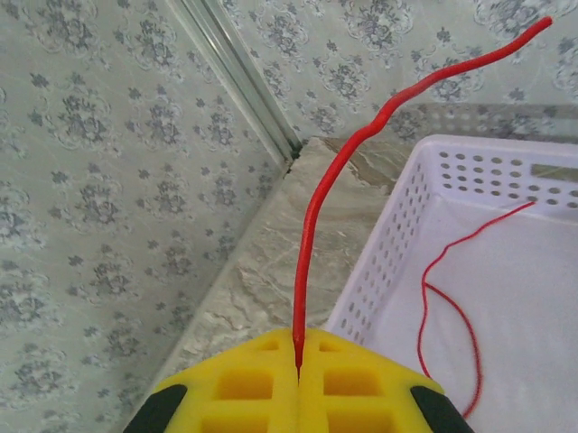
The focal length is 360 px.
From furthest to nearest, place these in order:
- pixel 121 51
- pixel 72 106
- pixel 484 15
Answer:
1. pixel 121 51
2. pixel 72 106
3. pixel 484 15

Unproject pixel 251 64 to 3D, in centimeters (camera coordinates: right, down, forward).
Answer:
(-5.4, -19.8, 45.7)

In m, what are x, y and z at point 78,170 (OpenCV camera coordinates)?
(-0.213, -0.047, 0.348)

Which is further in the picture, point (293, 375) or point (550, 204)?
point (550, 204)

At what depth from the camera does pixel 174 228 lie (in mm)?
450

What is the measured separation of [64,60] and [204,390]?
1.201ft

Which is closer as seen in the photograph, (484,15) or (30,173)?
(484,15)

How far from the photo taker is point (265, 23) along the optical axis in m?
0.393

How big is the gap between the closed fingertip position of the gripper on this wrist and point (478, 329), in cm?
26.1

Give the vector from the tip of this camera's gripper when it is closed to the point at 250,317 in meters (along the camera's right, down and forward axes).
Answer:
(-0.050, 0.080, 0.309)

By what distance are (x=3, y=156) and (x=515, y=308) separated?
17.79 inches

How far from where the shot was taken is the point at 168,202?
436 mm

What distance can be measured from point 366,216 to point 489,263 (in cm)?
13.8

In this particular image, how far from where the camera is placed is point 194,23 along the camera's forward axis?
40.3cm

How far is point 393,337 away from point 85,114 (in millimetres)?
362

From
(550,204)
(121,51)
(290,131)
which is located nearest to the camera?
(550,204)

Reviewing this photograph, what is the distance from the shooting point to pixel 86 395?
40.1 centimetres

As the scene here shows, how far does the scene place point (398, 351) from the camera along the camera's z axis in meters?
0.313

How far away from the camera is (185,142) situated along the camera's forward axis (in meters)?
0.438

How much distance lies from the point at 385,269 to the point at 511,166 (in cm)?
13.8

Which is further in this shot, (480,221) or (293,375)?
(480,221)

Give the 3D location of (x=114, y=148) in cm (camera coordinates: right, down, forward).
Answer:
(-18.9, -7.3, 37.1)

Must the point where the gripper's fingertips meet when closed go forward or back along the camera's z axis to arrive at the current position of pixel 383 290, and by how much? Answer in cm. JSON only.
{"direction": "forward", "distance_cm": 22.5}

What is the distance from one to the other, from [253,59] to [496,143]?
0.306 metres

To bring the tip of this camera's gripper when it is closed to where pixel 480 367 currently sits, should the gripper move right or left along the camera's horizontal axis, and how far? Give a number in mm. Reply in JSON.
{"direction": "right", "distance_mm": 148}

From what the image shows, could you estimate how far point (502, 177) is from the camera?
12.34 inches

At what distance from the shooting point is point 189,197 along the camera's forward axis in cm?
45.8
